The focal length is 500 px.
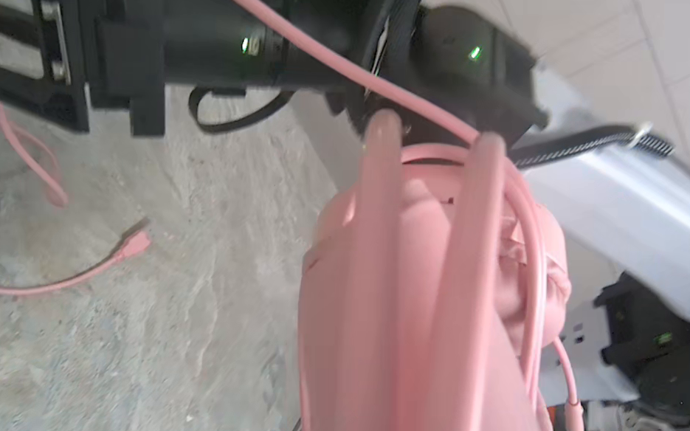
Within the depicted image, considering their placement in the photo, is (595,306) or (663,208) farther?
(595,306)

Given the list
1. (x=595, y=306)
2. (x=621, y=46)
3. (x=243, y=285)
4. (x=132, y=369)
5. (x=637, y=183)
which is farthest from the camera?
(x=621, y=46)

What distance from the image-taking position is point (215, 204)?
0.553 meters

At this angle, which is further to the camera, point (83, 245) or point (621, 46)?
point (621, 46)

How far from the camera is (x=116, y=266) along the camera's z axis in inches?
17.45

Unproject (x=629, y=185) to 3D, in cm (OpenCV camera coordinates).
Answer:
(14.6, -1.4, 24.9)

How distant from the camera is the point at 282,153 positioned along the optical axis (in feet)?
2.210

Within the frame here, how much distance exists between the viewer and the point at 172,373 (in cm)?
45.3

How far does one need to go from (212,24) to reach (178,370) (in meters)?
0.339

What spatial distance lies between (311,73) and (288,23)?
3.0 centimetres

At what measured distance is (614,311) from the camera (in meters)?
0.356

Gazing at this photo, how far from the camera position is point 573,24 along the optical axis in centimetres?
60.6

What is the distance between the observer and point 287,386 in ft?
1.819

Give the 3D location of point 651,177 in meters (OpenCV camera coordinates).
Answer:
(0.161, -0.018, 0.255)

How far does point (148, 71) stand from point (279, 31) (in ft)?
0.179

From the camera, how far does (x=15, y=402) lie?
35.3 cm

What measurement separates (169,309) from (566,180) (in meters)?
0.368
